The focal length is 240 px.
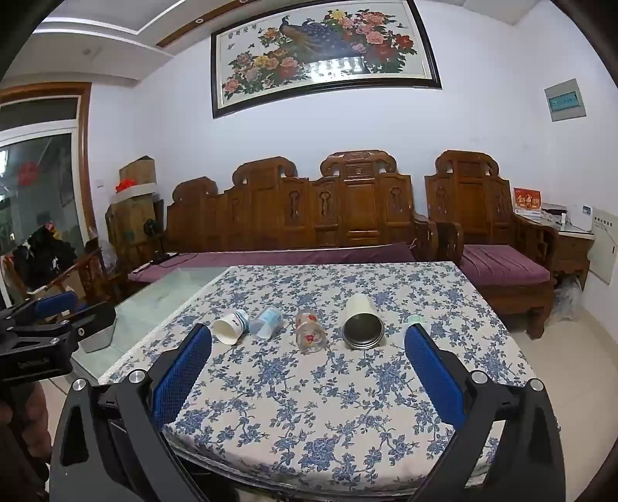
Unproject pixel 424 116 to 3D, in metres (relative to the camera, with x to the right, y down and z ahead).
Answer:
(0.812, -1.005, 1.288)

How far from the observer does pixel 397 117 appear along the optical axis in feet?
4.43

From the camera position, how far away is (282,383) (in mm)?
411

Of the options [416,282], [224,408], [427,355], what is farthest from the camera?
[416,282]

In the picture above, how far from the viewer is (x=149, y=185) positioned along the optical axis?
1847mm

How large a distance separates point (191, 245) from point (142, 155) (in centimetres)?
126.4

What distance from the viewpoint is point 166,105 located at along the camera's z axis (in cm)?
169.6

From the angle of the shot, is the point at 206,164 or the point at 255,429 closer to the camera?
the point at 255,429

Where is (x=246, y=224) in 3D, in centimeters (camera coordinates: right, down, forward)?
(-47.2, -27.3, 177.8)

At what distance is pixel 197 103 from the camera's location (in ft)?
5.36

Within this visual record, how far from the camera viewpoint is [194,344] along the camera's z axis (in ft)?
0.32

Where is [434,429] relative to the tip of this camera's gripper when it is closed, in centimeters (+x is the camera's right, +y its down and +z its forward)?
(19.4, 22.4, 13.0)

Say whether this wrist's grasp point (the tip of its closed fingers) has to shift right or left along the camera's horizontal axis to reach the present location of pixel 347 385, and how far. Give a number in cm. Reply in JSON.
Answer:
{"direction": "right", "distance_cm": 7.2}

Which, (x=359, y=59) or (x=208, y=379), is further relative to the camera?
(x=359, y=59)

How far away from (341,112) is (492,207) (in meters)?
1.26

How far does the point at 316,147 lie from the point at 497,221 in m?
1.40

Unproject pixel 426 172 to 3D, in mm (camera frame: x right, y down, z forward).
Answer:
(817, -609, 1415)

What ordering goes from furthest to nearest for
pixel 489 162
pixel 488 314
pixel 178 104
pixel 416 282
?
pixel 178 104 → pixel 489 162 → pixel 416 282 → pixel 488 314

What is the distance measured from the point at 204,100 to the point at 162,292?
5.696 ft

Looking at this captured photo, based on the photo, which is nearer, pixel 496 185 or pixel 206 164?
pixel 496 185

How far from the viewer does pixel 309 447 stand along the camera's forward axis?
0.894ft

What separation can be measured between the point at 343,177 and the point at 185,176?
142.3cm

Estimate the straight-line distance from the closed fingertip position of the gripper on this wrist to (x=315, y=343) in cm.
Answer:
41.4

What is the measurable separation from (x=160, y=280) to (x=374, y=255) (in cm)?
117.8

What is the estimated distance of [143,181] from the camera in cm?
184.3

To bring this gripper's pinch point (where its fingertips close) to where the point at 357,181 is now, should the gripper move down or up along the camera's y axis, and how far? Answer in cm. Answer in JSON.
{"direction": "up", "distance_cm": 56.8}

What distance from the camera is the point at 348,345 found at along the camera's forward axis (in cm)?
49.9
